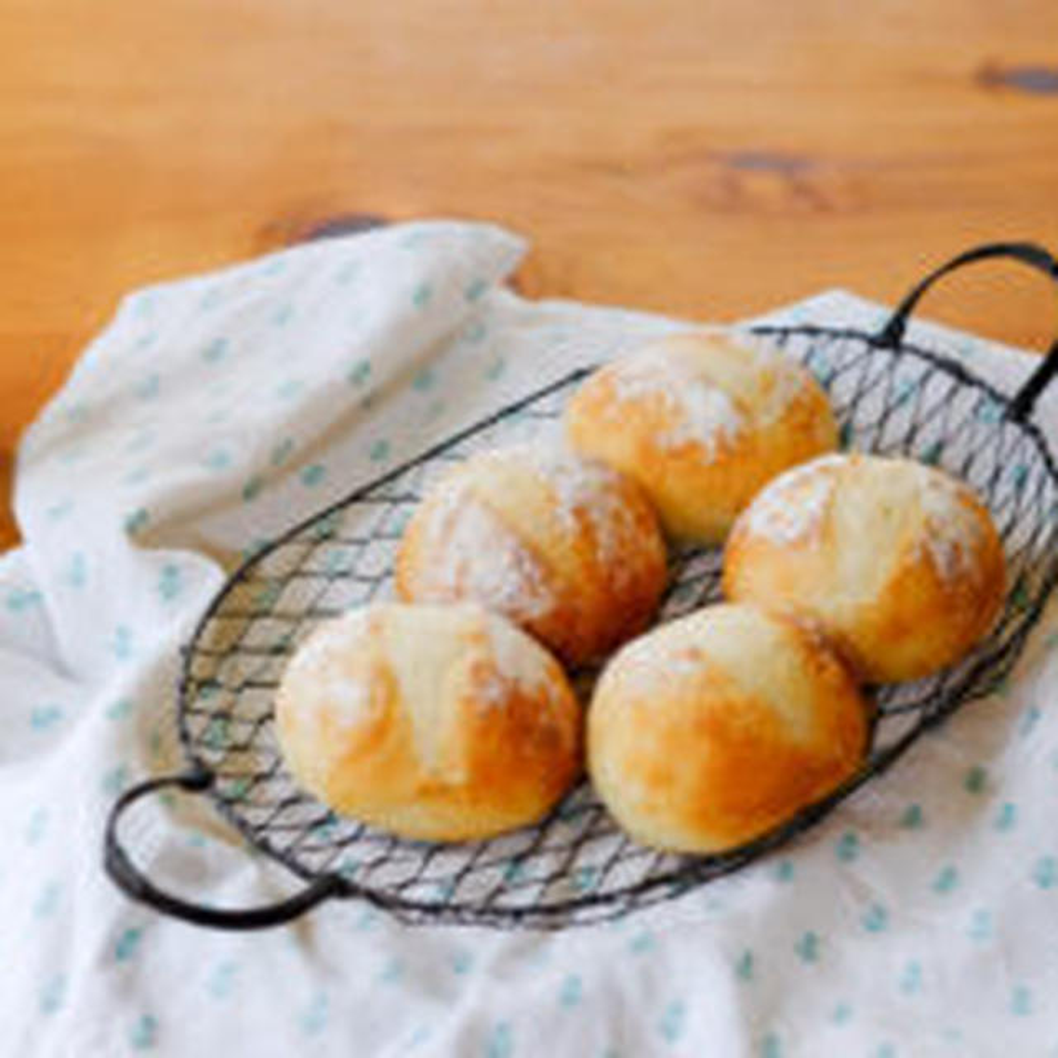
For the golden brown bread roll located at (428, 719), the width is 8.3 centimetres.
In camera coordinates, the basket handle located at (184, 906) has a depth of 66.6 centimetres.
